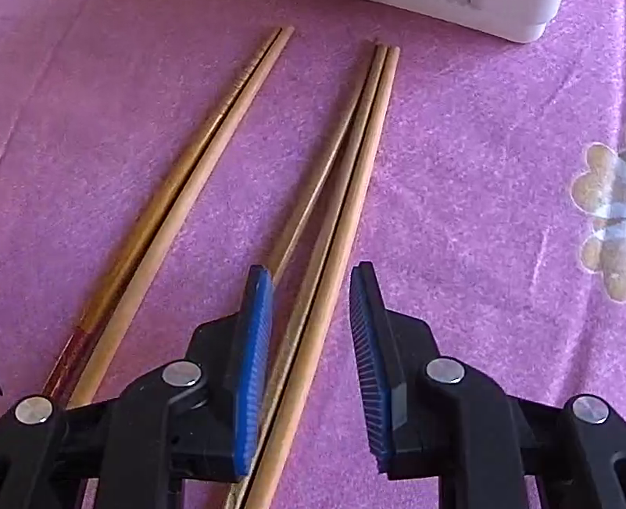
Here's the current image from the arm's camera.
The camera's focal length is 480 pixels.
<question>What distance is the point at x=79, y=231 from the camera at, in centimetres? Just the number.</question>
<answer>19</answer>
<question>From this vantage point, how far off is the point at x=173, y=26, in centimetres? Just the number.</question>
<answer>19</answer>
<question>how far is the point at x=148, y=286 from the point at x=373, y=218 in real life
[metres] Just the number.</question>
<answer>0.09</answer>
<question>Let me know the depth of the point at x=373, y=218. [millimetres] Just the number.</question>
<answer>159</answer>
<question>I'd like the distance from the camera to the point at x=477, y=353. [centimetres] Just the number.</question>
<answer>14</answer>
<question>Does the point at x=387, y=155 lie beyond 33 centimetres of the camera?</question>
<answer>Nope</answer>
